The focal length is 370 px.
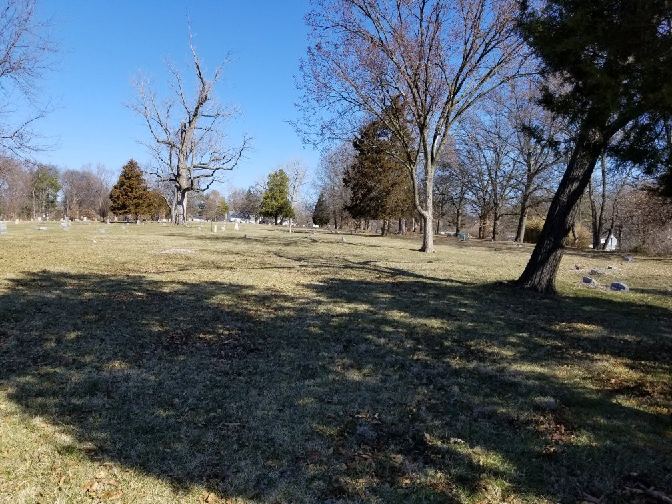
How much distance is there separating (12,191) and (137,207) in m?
19.4

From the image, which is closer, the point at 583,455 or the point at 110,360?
the point at 583,455

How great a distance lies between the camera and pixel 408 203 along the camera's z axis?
32.0m

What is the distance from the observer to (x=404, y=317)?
5770 millimetres

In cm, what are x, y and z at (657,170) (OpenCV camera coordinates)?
(361, -92, 419)

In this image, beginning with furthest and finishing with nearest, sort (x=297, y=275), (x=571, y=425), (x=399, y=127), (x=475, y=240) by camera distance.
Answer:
(x=475, y=240)
(x=399, y=127)
(x=297, y=275)
(x=571, y=425)

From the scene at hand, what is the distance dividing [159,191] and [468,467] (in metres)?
63.5

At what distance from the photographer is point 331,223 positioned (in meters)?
63.5

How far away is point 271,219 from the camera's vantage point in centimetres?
7719

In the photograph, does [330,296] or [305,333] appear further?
[330,296]

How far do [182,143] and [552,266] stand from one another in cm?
3248

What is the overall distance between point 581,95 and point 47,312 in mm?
7401

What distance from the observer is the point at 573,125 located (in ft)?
15.4

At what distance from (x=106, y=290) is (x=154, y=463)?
202 inches

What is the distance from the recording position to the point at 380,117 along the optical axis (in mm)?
15391

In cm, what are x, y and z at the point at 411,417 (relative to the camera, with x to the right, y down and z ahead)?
(59, 131, 295)

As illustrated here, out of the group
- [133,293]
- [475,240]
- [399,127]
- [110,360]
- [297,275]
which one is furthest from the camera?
[475,240]

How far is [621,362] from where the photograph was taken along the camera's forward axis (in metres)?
4.24

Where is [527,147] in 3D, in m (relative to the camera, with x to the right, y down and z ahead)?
(14.03, -7.69, 27.31)

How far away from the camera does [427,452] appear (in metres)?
2.50

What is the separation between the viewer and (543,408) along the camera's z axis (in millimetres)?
3141

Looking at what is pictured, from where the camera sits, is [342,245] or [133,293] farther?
[342,245]

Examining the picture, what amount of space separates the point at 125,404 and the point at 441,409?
99.8 inches
